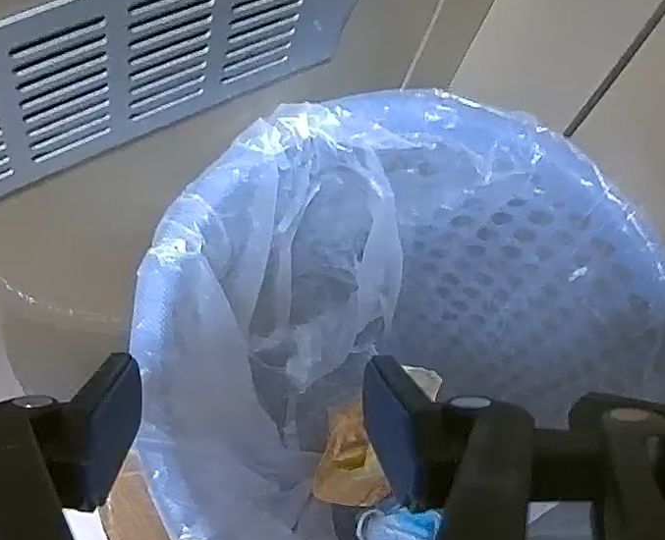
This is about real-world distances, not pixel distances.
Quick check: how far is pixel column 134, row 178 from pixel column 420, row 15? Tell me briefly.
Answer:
My estimate is 14.1 centimeters.
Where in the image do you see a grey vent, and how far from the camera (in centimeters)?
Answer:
column 39, row 106, 20.6 centimeters
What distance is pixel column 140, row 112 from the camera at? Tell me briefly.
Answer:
24.3 centimeters.
